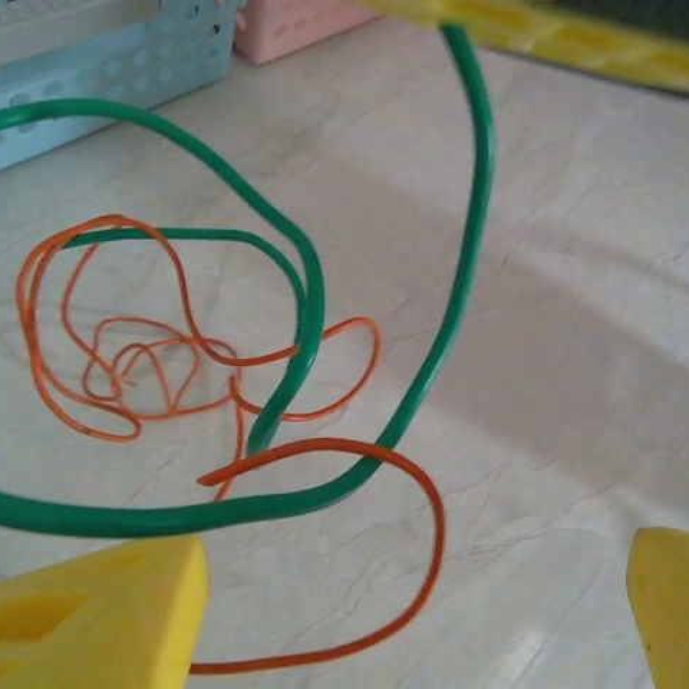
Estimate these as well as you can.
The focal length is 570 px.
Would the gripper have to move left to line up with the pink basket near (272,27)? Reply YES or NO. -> YES.
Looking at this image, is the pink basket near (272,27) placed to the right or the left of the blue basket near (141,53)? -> Right.
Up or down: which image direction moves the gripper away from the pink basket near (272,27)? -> Down.
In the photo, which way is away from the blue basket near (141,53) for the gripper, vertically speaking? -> Down.
